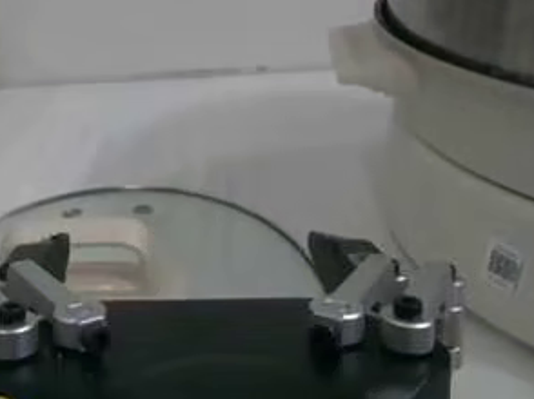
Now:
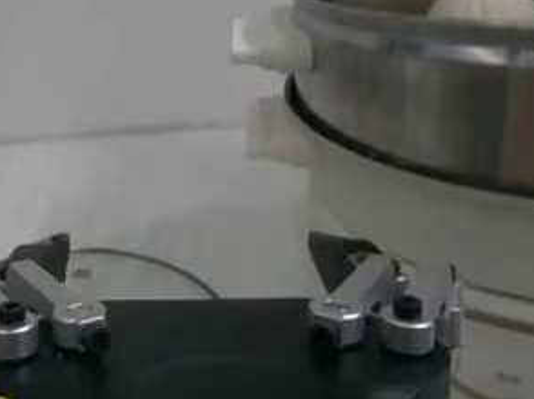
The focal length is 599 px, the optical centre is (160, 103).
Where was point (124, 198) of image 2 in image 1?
[178, 137]
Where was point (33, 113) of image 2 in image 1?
[79, 51]
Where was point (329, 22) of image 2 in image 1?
out of view
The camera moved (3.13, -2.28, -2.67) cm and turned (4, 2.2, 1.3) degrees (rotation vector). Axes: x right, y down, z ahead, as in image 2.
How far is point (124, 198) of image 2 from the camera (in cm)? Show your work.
Same point in image 1: (178, 137)
Lens distortion: small
With the camera's turn undone = (178, 137) rotated by (-4, -2.2, -1.3) degrees = (156, 179)
Shift in x = 156 - 124 = 32 px
Pixels from centre = 156 - 160 = -4 px
Depth = (focal length × move right - pixels from centre × move ahead) / shift = (599 × 3.13 - (-4) × (-2.67)) / 32 = (1874.87 - 10.68) / 32 = 1864.19 / 32 = 58.3 cm
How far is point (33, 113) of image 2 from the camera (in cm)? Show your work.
Same point in image 1: (79, 51)
Lens distortion: small
With the camera's turn undone = (79, 51) rotated by (-4, -2.2, -1.3) degrees = (55, 95)
Shift in x = 55 - 33 = 22 px
Pixels from centre = 55 - 160 = -105 px
Depth = (focal length × move right - pixels from centre × move ahead) / shift = (599 × 3.13 - (-105) × (-2.67)) / 22 = (1874.87 - 280.35) / 22 = 1594.52 / 22 = 72.5 cm
